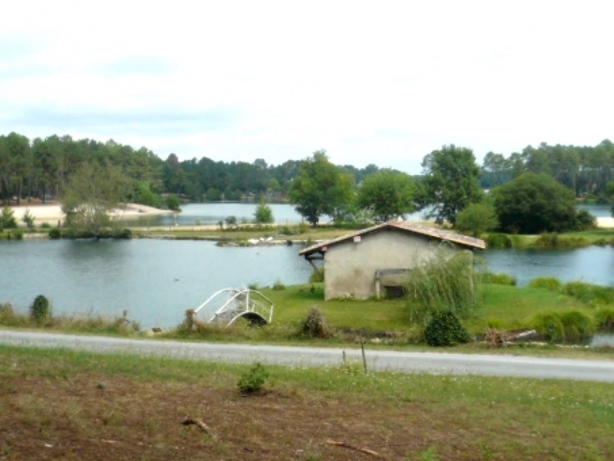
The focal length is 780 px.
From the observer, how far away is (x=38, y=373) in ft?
40.1

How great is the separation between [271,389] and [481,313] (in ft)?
88.4

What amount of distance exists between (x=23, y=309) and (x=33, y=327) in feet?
56.1

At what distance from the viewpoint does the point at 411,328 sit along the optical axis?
3411 centimetres

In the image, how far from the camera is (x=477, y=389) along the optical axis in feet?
45.9

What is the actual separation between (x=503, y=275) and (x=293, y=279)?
18.8m

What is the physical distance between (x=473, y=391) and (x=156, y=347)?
1236cm

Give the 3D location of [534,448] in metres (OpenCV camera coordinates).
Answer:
(2.73, 2.61, 9.22)

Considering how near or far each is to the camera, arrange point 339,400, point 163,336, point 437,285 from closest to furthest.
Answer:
point 339,400
point 163,336
point 437,285

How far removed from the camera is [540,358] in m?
22.7

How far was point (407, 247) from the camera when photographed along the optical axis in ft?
138

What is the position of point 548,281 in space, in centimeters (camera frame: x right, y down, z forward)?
(1566, 330, 4997)

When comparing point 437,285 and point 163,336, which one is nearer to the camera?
point 163,336

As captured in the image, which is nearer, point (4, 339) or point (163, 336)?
point (4, 339)

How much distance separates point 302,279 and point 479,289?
90.6 feet

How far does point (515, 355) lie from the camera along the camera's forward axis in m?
23.4

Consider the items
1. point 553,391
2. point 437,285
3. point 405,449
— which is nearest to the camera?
point 405,449

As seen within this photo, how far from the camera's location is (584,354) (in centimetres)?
2439

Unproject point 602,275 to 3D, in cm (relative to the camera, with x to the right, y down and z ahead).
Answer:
(2439, 374, 6343)

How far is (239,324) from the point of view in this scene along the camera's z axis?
32.1 m

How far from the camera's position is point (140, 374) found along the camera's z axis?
13.2 m

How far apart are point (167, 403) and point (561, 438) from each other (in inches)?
204

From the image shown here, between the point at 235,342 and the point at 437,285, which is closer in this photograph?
the point at 235,342
